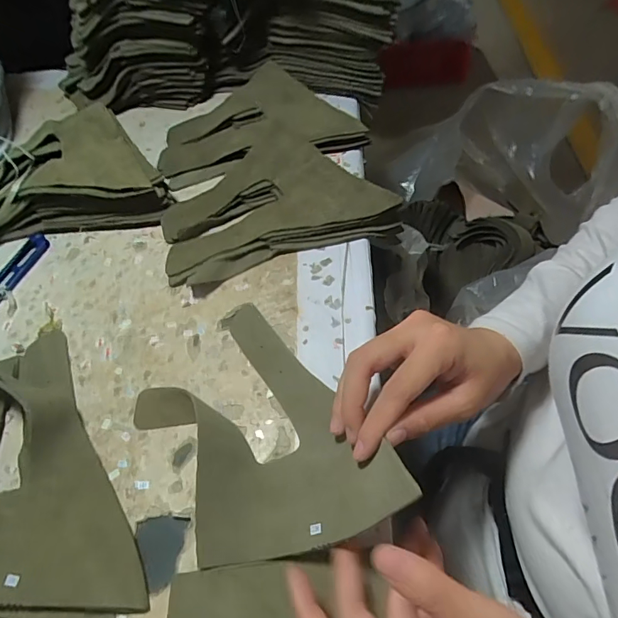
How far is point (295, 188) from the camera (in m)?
0.445
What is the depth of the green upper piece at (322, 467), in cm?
28.1
